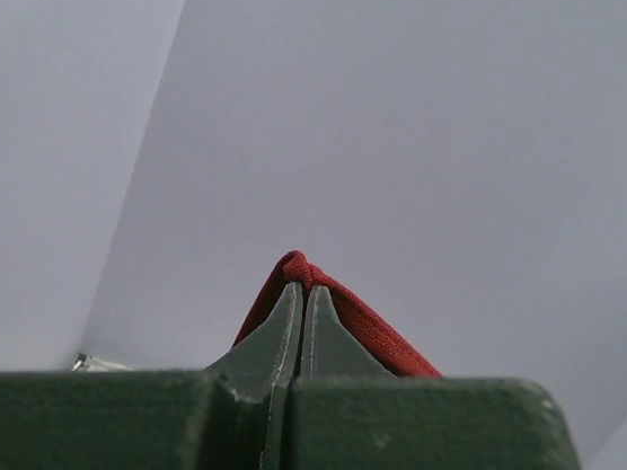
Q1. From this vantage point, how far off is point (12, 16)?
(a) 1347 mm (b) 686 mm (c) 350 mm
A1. c

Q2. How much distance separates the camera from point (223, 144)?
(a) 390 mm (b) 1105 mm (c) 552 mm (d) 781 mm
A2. d

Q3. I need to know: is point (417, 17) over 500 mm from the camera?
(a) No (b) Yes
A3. b

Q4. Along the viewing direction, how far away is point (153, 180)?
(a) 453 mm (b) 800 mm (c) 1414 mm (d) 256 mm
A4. b

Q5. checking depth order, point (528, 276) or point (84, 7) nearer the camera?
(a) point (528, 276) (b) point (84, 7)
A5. b

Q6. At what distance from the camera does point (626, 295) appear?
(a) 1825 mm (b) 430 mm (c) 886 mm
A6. c

